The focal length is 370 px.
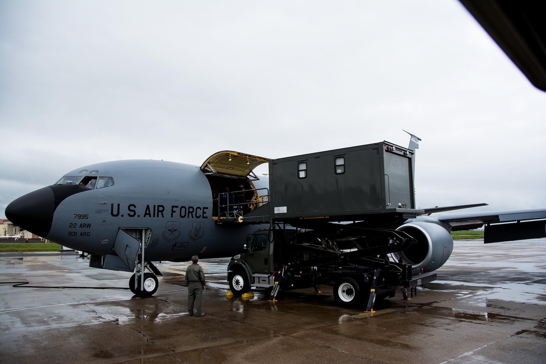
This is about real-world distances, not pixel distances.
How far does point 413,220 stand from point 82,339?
1244 cm

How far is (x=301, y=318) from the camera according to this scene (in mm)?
9461

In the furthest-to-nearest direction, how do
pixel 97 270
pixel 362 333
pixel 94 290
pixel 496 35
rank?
pixel 97 270 → pixel 94 290 → pixel 362 333 → pixel 496 35

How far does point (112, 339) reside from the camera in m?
7.65

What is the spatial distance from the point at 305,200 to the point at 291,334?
202 inches

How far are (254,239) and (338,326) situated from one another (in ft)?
18.7

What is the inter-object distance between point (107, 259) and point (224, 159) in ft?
18.9

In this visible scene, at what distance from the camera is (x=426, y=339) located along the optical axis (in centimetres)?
744

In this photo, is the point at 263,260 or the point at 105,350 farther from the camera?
the point at 263,260

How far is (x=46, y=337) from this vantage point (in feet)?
25.6

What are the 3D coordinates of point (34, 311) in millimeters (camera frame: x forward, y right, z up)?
(10578, -6873, -3741)

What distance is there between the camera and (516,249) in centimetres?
4456

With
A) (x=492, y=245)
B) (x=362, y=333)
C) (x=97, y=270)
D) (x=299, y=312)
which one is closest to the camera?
(x=362, y=333)

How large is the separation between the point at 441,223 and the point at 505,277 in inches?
175

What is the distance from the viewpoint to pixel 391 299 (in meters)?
12.6

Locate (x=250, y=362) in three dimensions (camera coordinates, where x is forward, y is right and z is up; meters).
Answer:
(6.16, -0.37, -3.03)

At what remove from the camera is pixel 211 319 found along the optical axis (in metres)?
9.49

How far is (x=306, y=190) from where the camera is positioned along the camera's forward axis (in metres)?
12.2

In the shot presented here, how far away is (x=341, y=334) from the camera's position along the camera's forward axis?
7891 mm

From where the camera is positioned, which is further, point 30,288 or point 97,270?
point 97,270

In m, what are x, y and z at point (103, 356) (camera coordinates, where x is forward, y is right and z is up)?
(6.53, -3.02, -3.10)

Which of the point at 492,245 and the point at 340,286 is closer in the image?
the point at 340,286

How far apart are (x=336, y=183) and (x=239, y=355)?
647 cm
